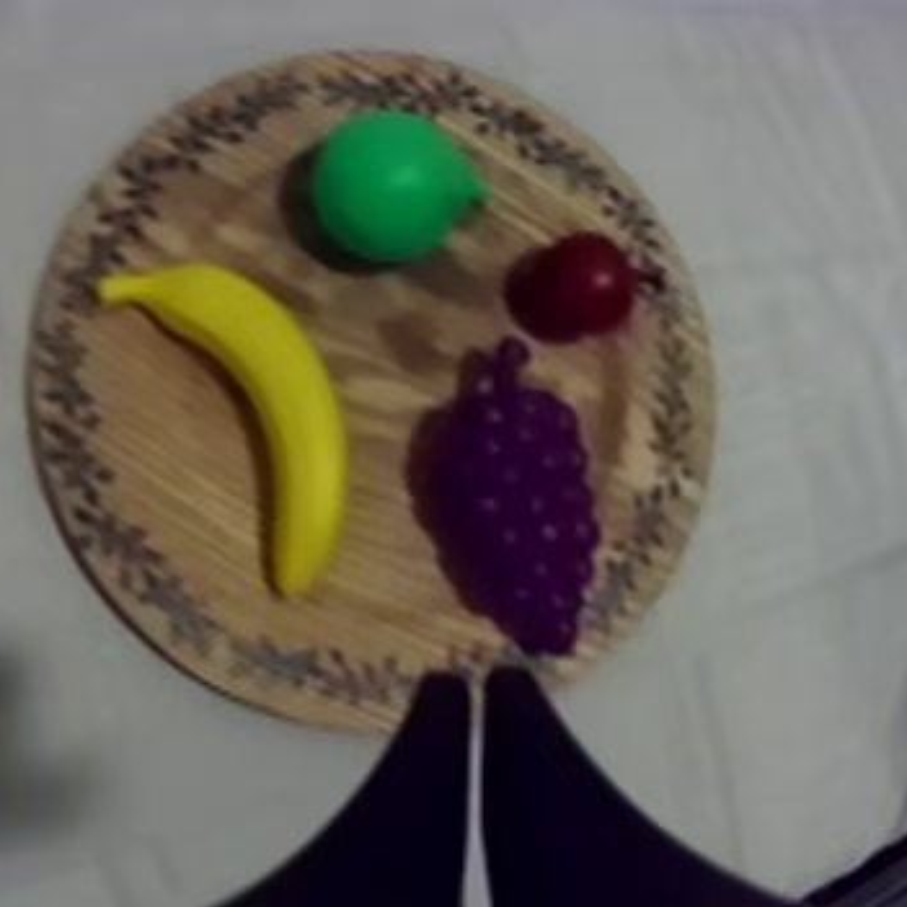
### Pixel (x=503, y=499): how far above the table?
Approx. 4.6 cm

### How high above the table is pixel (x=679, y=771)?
Approx. 0.0 cm

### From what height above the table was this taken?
Approx. 42.9 cm

